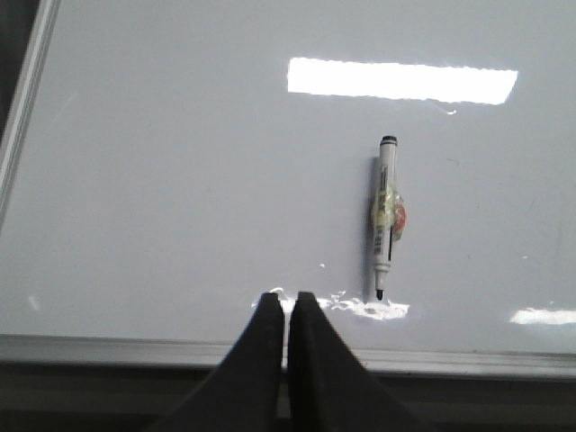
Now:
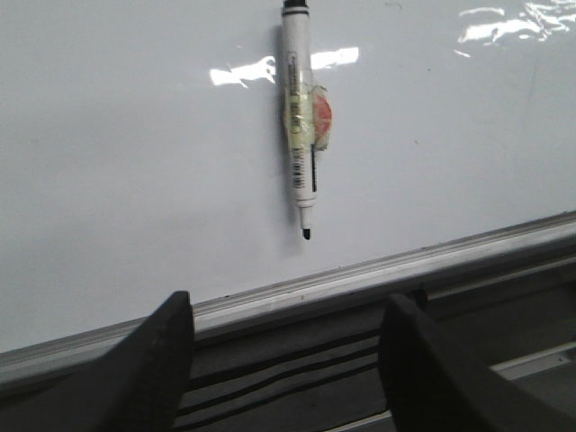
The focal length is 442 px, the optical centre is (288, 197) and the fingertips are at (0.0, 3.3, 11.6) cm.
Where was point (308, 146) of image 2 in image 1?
[389, 226]
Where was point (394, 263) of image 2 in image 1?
[448, 357]
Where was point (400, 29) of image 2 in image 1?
[459, 176]
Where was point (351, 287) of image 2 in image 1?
[409, 367]
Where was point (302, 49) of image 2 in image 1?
[392, 164]
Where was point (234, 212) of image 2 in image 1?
[324, 272]
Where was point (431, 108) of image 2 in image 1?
[481, 233]
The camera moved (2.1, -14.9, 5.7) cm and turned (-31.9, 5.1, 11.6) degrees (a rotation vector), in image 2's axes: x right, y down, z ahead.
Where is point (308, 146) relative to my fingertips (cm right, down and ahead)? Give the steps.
In image 1: (389, 226)
Lens distortion: small
With the camera's turn undone = (389, 226) rotated by (31.9, -5.1, -11.6) degrees = (336, -57)
Shift in y = -57 - 146 = -203 px
Pixels from centre = -57 - 197 = -254 px
Depth = (focal length * move down - pixels from centre * move ahead) / shift = (442 * (-14.9) - (-254) * 5.7) / (-203) = (-6585.8 - (-1447.8)) / (-203) = -5138 / (-203) = 25.3 cm
Right of the camera = (x - centre x) * depth / focal length = (308 - 288) * 25.3 / 442 = 1.1 cm
Down from the camera = (y - centre y) * depth / focal length = (146 - 197) * 25.3 / 442 = -2.9 cm
From the fingertips = (right, down, depth) - fingertips = (1.1, -2.9, 25.3) - (0.0, 3.3, 11.6) = (1.1, -6.2, 13.7) cm
Between the fingers? no
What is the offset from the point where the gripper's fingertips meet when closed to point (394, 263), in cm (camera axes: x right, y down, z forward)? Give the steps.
In image 1: (448, 357)
Lens distortion: small
With the camera's turn undone = (448, 357) rotated by (31.9, -5.1, -11.6) degrees = (404, 74)
Shift in y = 74 - 263 = -189 px
Pixels from centre = 74 - 197 = -123 px
Depth = (focal length * move down - pixels from centre * move ahead) / shift = (442 * (-14.9) - (-123) * 5.7) / (-189) = (-6585.8 - (-701.1)) / (-189) = -5884.7 / (-189) = 31.1 cm
Right of the camera = (x - centre x) * depth / focal length = (394 - 288) * 31.1 / 442 = 7.5 cm
Down from the camera = (y - centre y) * depth / focal length = (263 - 197) * 31.1 / 442 = 4.6 cm
From the fingertips = (right, down, depth) - fingertips = (7.5, 4.6, 31.1) - (0.0, 3.3, 11.6) = (7.5, 1.3, 19.5) cm
Between the fingers? no
